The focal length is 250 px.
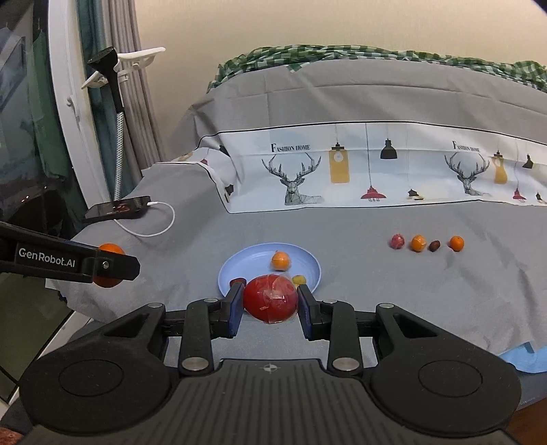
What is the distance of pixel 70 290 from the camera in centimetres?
33.0

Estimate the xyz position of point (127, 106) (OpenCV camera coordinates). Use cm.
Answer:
(-55.4, -47.3, 78.8)

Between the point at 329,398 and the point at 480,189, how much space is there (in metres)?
0.96

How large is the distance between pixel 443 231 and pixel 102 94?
51.66 inches

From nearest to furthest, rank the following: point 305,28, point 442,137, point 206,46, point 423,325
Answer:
point 423,325 → point 442,137 → point 305,28 → point 206,46

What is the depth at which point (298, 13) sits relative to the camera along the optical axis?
0.73 m

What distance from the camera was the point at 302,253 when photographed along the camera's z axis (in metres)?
0.54

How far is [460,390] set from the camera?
38 mm

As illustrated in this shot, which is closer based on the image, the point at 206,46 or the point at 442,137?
the point at 442,137

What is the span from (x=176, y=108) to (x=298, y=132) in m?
0.64

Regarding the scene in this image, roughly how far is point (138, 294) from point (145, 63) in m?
0.82

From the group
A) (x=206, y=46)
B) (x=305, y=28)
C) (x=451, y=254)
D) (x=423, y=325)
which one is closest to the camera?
(x=423, y=325)

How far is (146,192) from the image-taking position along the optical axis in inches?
21.71

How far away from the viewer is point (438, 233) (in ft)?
1.78

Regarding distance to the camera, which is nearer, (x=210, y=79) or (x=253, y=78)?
(x=253, y=78)

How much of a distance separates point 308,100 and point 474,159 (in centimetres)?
60.5

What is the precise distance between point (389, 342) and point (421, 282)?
1.462 feet

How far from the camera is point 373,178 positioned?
2.525ft

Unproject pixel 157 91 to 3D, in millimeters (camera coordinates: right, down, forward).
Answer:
(-554, -674, 1021)

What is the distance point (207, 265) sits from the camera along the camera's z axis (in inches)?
22.17

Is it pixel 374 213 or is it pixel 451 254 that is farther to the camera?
pixel 374 213

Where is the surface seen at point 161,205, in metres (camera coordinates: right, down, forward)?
(-0.241, -0.054, 0.526)

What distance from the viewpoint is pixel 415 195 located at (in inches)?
27.89
